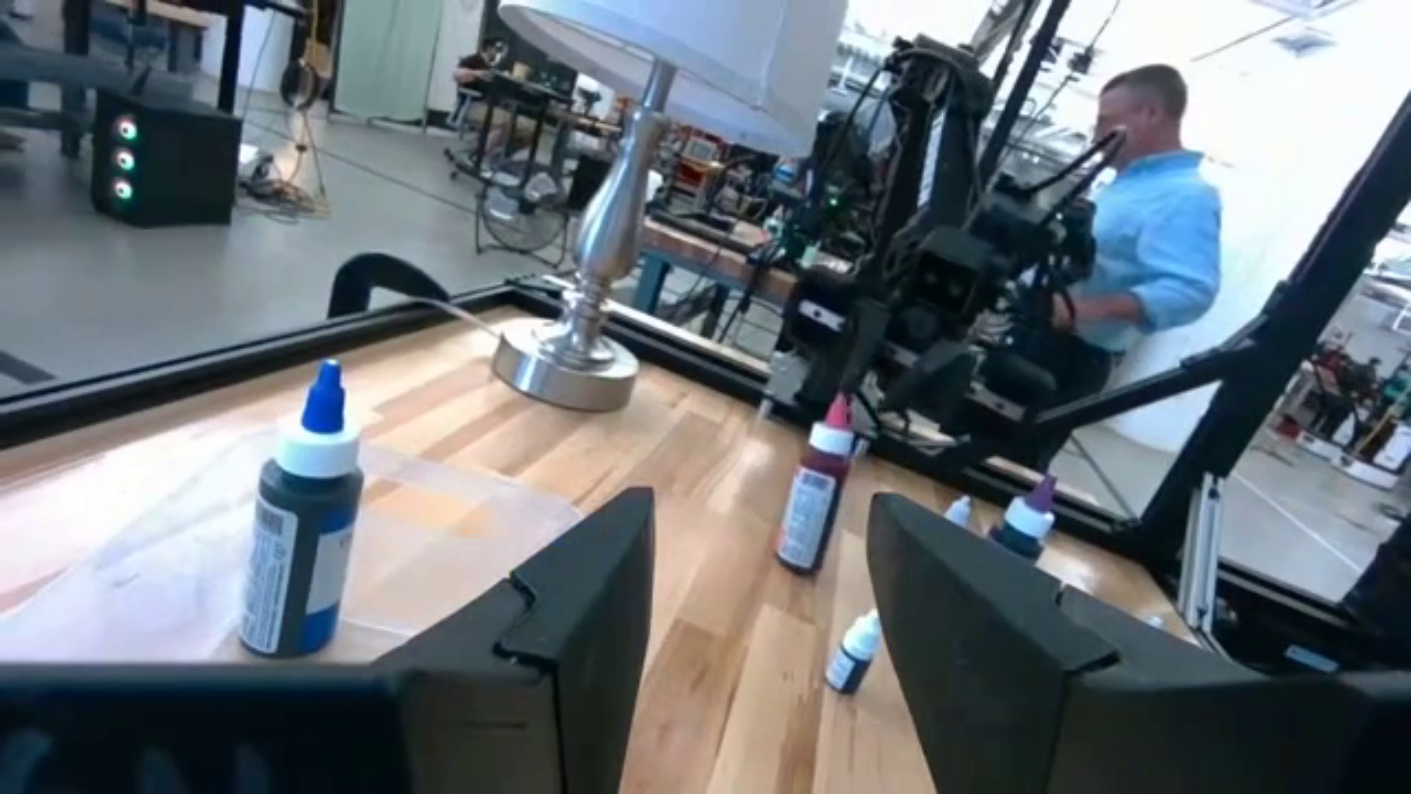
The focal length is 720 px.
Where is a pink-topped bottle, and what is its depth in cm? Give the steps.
Pixel: (816, 495)
Endpoints: (794, 569), (843, 395)
Size in pixels = sqrt((843 - 794)^2 + (569 - 395)^2) = 181 px
Real size: about 12.2 cm
Depth = focal length * real size / size in pixels = 720 * 12.2 / 181 = 48.5 cm
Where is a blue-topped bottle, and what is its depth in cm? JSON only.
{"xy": [311, 477], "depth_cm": 26.0}
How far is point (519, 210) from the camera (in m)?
4.79
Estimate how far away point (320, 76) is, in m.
4.67
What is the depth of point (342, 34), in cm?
488.5
